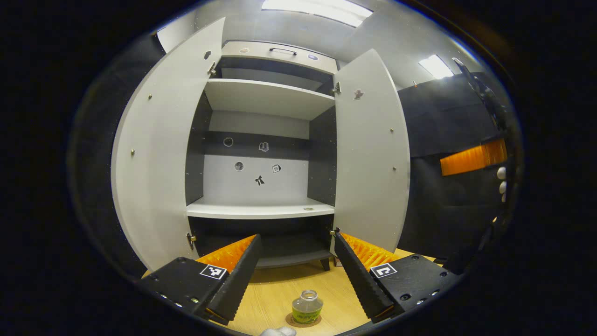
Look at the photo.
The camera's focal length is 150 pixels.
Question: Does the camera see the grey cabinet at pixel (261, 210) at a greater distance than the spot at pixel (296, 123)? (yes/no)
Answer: No

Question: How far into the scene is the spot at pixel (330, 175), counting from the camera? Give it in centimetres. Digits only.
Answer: 53.9

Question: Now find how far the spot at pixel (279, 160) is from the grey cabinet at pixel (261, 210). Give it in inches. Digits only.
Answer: 12.2

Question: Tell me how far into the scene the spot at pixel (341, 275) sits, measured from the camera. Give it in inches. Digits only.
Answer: 18.0

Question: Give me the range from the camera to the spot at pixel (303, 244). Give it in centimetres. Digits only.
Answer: 55.2

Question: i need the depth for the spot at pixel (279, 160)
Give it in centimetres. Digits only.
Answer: 68.0

